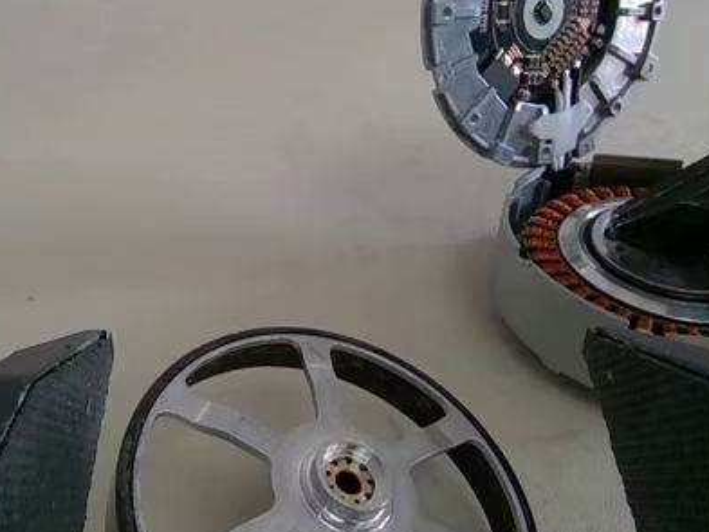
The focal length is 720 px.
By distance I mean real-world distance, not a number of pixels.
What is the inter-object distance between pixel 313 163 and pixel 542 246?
10.9 cm

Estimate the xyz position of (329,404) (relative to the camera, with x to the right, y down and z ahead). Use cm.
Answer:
(-0.5, 2.8, 14.2)

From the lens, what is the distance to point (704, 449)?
79mm

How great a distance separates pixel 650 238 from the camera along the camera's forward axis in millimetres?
200

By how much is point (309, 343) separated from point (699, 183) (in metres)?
0.111

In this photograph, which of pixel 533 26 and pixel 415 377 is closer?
pixel 415 377

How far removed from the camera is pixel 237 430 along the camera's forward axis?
0.130 metres

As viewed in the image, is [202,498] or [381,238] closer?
[202,498]

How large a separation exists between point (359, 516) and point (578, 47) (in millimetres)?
164

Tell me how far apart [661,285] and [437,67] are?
8.2cm

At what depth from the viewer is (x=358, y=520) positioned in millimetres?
123

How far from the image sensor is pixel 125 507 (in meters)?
0.111

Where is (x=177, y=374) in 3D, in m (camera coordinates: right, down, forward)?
(-0.035, 0.022, 0.139)

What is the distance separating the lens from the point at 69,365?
0.273 ft

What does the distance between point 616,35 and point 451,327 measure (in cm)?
10.3

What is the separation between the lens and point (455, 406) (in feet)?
0.519

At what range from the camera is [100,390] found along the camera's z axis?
97 mm

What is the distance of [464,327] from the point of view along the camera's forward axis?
0.213 metres

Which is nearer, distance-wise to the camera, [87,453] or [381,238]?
[87,453]

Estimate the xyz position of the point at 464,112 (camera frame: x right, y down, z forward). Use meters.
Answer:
(0.031, -0.043, 0.209)

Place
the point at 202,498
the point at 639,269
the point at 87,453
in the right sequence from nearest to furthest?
the point at 87,453 < the point at 202,498 < the point at 639,269

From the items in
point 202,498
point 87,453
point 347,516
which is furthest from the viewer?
point 202,498
